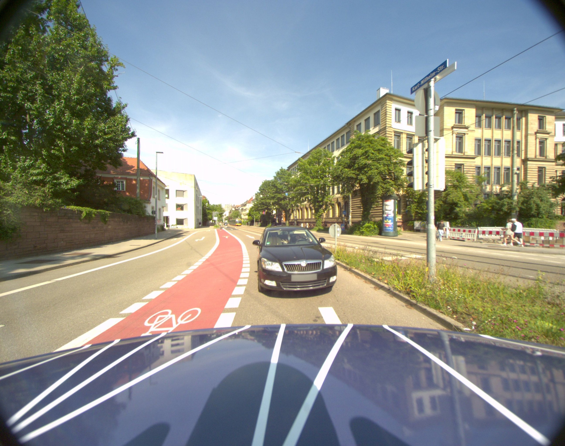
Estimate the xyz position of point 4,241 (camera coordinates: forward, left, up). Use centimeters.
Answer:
(805, 1133, -66)

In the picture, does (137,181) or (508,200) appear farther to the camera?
(137,181)

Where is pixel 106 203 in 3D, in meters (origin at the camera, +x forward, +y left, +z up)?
(18.23, 16.23, 1.98)

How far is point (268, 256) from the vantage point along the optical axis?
14.4 feet

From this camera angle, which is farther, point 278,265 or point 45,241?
point 45,241

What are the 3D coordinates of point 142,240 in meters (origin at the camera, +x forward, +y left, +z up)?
(18.75, 13.37, -1.43)

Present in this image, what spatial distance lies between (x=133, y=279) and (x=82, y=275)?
243 centimetres

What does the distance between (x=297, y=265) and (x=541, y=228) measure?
26008 mm

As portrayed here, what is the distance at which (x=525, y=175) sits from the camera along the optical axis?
31.4 meters

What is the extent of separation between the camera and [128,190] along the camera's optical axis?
26365 millimetres

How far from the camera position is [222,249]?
12910 mm

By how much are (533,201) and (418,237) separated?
343 inches

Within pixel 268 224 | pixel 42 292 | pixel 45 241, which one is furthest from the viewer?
pixel 268 224

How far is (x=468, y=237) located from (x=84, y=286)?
86.8 feet

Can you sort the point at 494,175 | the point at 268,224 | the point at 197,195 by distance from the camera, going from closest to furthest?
the point at 494,175, the point at 197,195, the point at 268,224

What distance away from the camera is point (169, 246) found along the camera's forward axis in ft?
49.3

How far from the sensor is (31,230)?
922 cm

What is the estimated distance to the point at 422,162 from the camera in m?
4.32

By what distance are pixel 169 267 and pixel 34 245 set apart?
24.3ft

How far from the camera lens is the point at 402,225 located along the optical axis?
28883 millimetres

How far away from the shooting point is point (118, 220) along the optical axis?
55.1ft

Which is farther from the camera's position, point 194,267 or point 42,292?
point 194,267

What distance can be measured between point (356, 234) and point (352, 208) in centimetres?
1148
